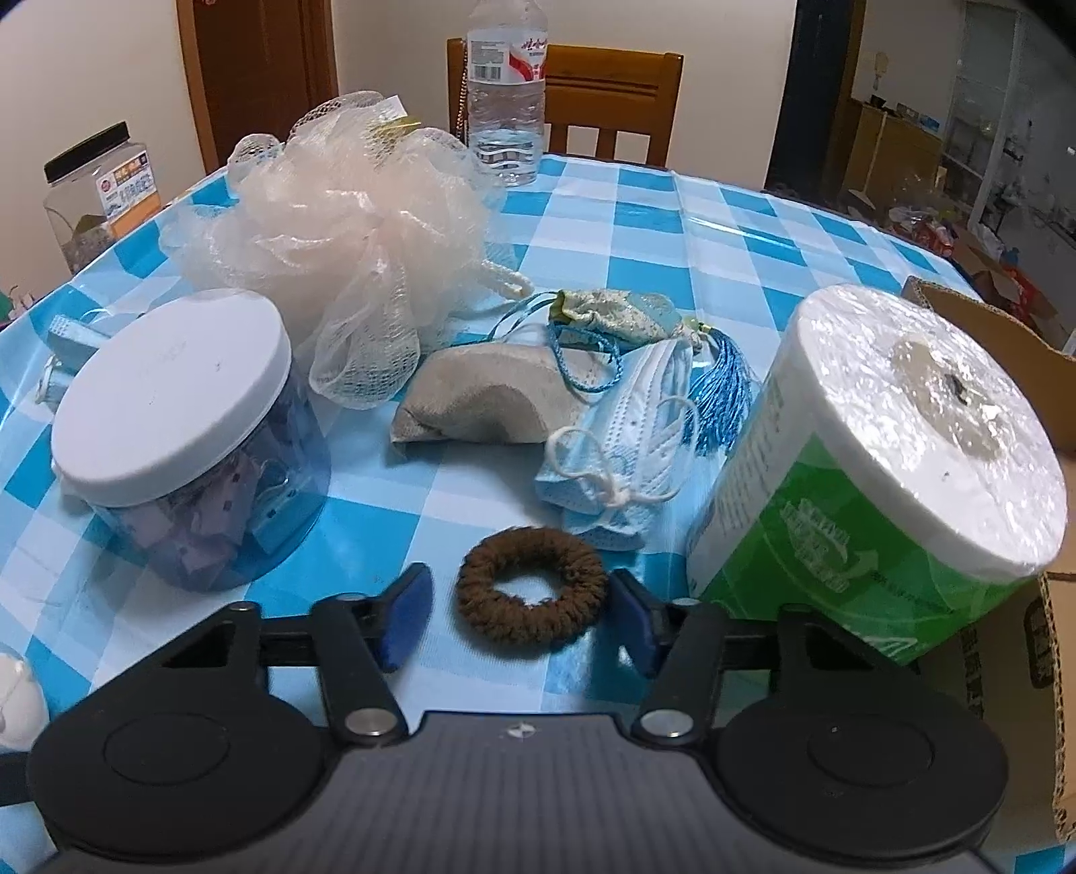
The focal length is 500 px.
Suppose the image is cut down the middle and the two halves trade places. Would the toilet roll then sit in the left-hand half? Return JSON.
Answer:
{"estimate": "yes"}
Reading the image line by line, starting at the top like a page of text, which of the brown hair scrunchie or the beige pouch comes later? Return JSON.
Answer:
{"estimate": "the brown hair scrunchie"}
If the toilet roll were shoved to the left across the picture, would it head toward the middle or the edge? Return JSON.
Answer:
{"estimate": "the middle"}
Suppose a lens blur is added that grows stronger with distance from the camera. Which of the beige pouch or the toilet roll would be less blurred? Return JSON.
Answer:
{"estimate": "the toilet roll"}
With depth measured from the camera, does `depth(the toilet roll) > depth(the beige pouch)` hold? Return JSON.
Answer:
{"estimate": "no"}
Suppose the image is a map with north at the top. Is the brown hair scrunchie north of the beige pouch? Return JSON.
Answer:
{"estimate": "no"}
